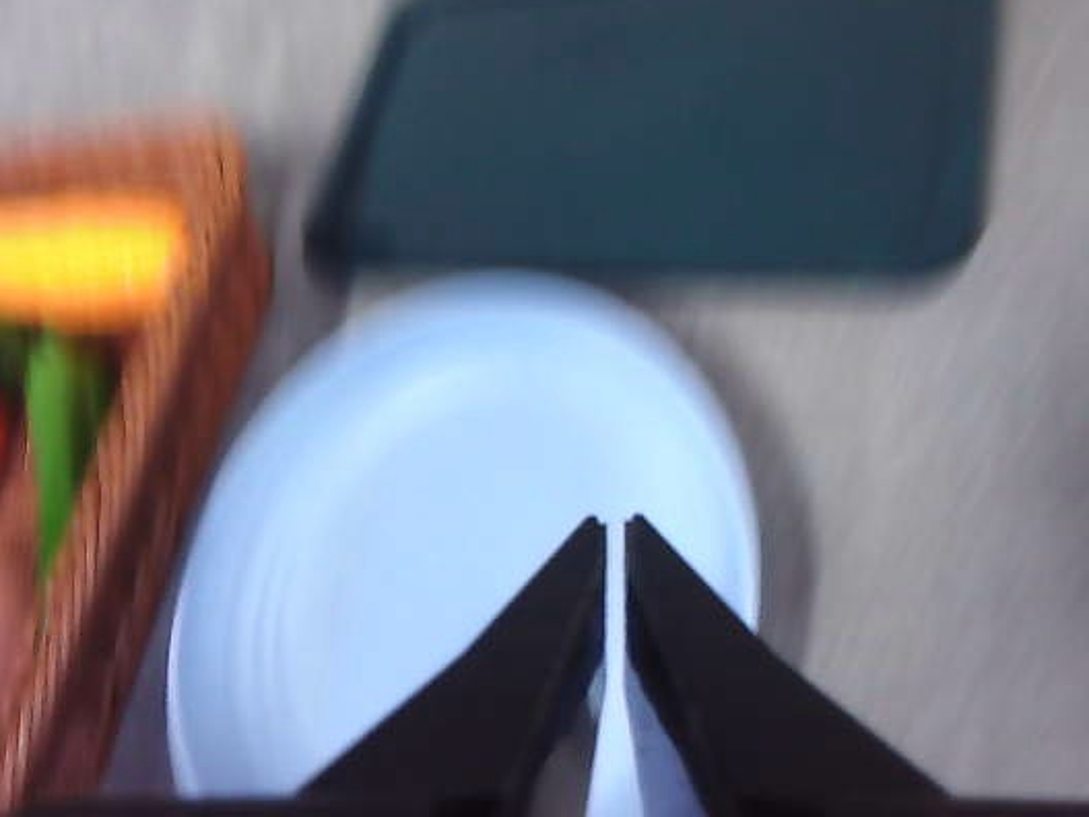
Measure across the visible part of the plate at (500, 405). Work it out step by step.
Real span: about 19.7 cm
Edges: (177, 603), (719, 408)
Apparent span = sqrt((719 - 177)^2 + (603 - 408)^2) = 576 px
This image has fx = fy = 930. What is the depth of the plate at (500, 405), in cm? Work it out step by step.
Depth = focal length * real span / apparent span = 930 * 19.7 / 576 = 31.8 cm
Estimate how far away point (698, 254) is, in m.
0.31
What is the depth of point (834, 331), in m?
0.28
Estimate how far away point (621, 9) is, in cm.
36.4
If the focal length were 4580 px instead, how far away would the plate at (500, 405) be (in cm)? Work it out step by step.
Depth = focal length * real span / apparent span = 4580 * 19.7 / 576 = 156.6 cm
